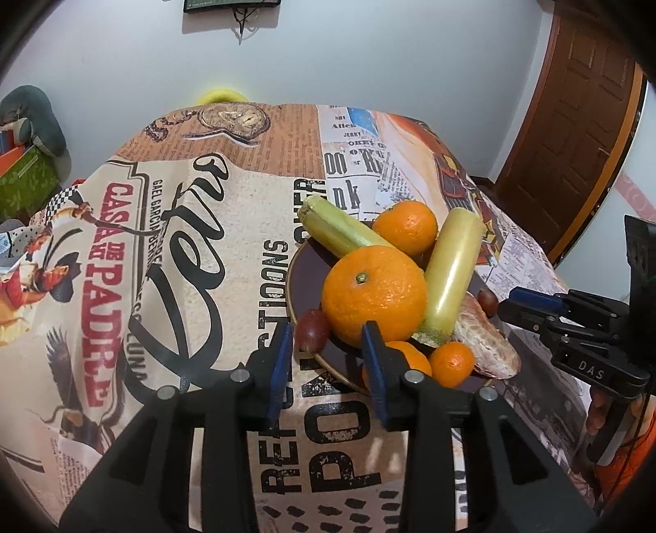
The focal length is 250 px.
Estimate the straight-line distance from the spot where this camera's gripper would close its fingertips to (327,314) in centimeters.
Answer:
1.7

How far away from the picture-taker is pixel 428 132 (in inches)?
18.37

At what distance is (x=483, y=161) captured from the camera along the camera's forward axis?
1.68 m

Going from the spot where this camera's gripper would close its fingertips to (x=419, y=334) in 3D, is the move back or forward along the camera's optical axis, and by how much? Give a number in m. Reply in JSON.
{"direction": "forward", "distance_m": 0.026}

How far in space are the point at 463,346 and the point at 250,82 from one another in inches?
47.79

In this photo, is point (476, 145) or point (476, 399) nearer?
point (476, 399)

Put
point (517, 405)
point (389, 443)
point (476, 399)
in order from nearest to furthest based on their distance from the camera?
1. point (476, 399)
2. point (389, 443)
3. point (517, 405)

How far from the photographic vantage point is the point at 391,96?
3.638ft

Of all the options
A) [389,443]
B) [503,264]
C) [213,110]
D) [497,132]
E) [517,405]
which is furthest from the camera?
[497,132]

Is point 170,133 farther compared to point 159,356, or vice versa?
point 170,133

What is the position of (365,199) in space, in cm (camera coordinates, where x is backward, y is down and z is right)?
(-30.7, -8.1, 4.6)

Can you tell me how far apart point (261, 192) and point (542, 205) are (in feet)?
6.70

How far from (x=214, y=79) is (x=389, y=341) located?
1204 mm

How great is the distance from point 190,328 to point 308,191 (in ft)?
0.70

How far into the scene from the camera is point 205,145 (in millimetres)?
285

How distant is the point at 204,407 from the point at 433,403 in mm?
71

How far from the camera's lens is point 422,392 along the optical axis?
0.07 metres

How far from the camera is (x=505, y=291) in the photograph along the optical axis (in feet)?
0.77

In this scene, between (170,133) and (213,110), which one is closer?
(170,133)

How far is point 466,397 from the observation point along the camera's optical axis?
0.07 meters

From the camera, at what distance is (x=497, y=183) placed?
1747 millimetres

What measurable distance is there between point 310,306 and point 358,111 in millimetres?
451

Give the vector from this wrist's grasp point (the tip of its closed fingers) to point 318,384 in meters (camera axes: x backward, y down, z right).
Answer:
(-0.020, 0.043, -0.007)

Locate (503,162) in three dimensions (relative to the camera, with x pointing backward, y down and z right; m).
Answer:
(-1.628, -0.853, 1.469)

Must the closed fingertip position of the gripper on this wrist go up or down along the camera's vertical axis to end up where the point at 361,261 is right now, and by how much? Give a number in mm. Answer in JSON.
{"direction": "up", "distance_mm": 36}

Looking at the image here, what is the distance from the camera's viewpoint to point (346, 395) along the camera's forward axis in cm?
14.7

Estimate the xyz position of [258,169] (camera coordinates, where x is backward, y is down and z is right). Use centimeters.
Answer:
(-30.5, -12.3, -9.2)
